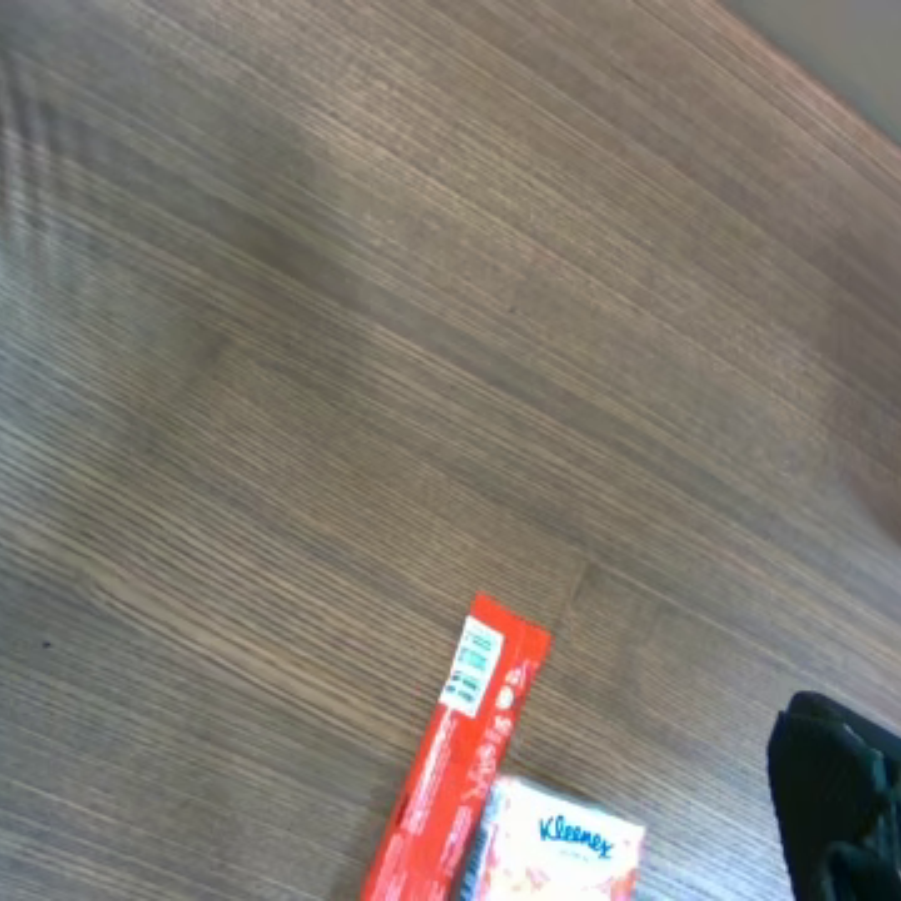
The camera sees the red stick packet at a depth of 11.9 inches.
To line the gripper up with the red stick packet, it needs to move 1.9 inches right.
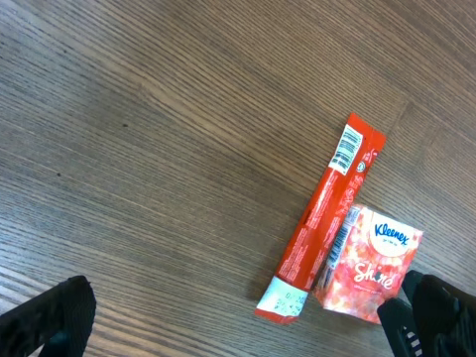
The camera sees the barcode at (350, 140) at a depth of 8.9 inches.
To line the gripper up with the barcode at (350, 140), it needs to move 2.6 inches right.
